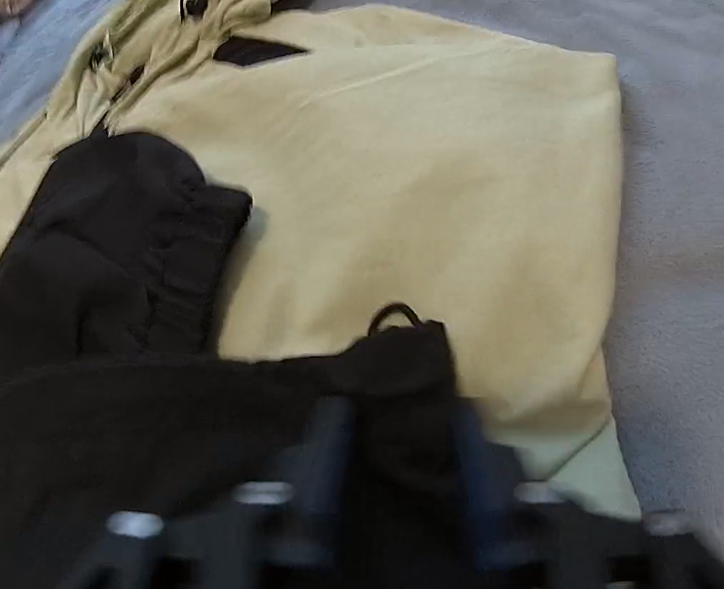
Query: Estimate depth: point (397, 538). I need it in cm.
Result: Close to 9 cm.
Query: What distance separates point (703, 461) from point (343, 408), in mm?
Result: Approximately 102 mm.
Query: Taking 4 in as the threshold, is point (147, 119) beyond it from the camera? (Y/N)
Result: Y
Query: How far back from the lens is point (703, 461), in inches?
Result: I'd say 3 in.
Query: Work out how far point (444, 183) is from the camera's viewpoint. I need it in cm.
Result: About 14 cm from the camera.
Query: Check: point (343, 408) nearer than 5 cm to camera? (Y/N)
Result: N
